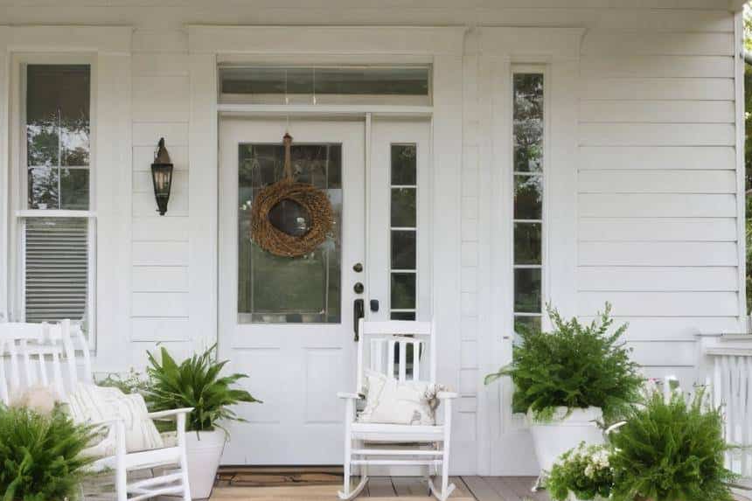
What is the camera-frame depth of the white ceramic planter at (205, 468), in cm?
398.6
